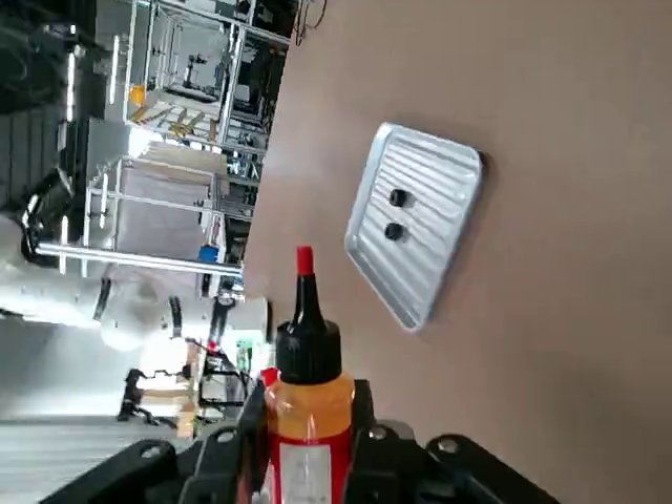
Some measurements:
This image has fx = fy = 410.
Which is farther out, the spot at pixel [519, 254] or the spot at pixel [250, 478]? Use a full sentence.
Between the spot at pixel [250, 478] and the spot at pixel [519, 254], the one that lies farther from the camera is the spot at pixel [519, 254].
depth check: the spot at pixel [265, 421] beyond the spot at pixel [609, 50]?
No
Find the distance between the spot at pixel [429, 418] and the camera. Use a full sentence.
The distance between the lens and the spot at pixel [429, 418] is 398 millimetres.
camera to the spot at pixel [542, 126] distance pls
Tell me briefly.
The depth of the spot at pixel [542, 126] is 320 millimetres.
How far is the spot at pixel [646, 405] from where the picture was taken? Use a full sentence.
The z-distance from the camera to the spot at pixel [646, 405] is 223 millimetres.
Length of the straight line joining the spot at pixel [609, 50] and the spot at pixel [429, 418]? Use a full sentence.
The direct distance between the spot at pixel [609, 50] and the spot at pixel [429, 418] works out to 338 millimetres.
